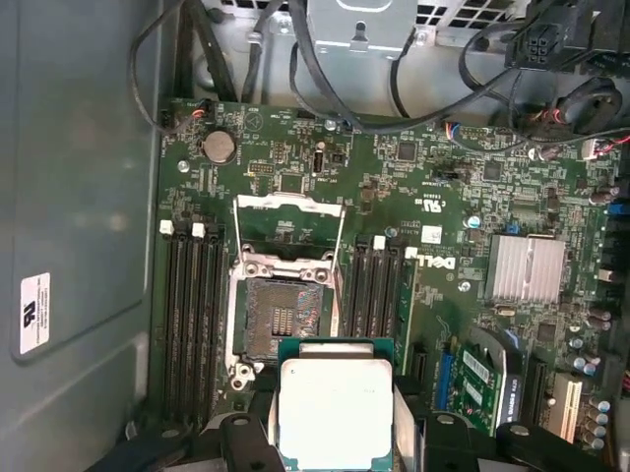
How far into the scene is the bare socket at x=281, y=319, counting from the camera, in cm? about 26.7 cm
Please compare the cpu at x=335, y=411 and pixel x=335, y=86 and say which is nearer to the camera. the cpu at x=335, y=411
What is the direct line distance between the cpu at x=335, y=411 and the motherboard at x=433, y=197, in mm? about 170 mm
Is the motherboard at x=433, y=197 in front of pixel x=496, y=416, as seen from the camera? no
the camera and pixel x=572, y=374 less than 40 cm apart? yes
